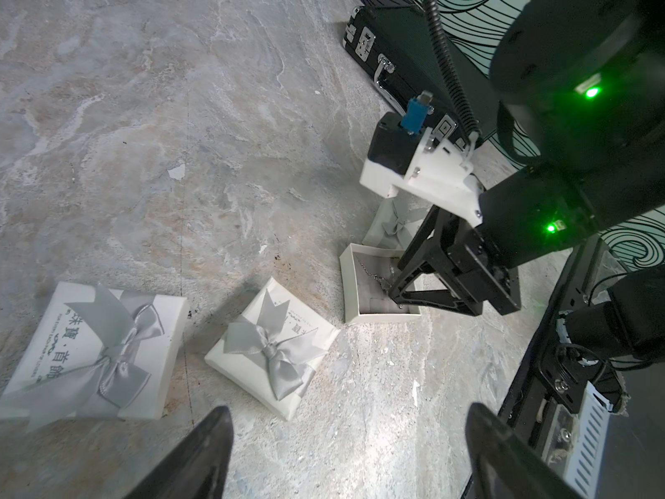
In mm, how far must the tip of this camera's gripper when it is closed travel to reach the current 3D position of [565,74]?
148

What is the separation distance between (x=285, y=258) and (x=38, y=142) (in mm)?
231

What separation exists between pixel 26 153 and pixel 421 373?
40.2cm

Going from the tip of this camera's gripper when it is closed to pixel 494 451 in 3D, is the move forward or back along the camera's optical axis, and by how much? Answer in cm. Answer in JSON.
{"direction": "back", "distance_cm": 2.1}

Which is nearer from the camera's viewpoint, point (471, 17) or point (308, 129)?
point (308, 129)

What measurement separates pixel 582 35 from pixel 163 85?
15.11 inches

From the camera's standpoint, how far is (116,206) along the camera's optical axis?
0.848 ft

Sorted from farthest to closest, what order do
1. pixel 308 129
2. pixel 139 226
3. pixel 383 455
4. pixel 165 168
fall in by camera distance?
pixel 308 129, pixel 165 168, pixel 139 226, pixel 383 455

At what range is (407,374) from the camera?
0.275m

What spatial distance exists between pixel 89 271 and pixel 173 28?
0.328 m

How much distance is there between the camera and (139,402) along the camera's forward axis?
0.175 m

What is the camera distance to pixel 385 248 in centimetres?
33.1

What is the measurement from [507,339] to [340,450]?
247 mm

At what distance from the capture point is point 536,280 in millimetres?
411

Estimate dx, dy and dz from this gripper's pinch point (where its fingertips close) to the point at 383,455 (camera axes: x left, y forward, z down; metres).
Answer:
(-0.039, 0.142, 0.114)

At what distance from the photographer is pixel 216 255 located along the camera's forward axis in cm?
26.8

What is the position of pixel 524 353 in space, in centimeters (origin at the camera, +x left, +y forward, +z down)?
(-24.5, 33.9, 12.4)

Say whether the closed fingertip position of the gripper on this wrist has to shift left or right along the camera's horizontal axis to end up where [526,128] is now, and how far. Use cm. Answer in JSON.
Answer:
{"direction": "right", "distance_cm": 9.3}

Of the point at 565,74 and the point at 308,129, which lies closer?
the point at 565,74

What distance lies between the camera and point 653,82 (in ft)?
0.332

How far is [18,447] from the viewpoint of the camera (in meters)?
0.176

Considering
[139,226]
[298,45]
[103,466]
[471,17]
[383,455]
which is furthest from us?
[471,17]

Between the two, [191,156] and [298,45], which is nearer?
[191,156]

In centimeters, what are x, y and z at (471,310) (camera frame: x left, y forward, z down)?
(-11.2, 21.8, 4.6)

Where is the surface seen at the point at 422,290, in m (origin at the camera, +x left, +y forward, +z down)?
(-0.082, 0.250, 0.035)

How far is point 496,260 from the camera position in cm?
19.5

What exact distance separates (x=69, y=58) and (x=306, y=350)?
1.224 ft
